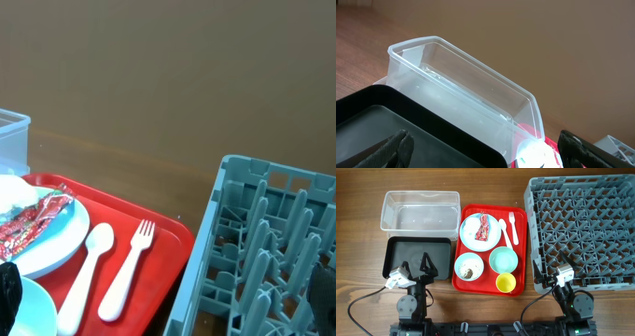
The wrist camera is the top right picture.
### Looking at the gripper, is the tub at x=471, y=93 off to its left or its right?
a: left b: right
a: left

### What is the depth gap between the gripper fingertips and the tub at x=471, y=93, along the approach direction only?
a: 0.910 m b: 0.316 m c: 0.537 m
b: 0.316 m

